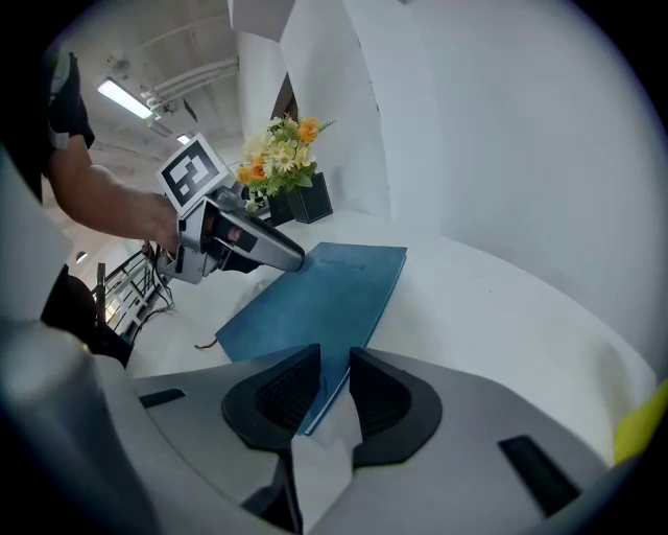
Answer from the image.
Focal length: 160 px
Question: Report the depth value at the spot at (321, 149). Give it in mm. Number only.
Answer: 433

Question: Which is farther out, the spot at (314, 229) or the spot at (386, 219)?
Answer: spot at (314, 229)

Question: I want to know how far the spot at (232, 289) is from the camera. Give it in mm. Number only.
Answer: 234

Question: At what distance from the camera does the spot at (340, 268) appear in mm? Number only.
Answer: 167

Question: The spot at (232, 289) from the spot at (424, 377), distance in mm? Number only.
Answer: 275

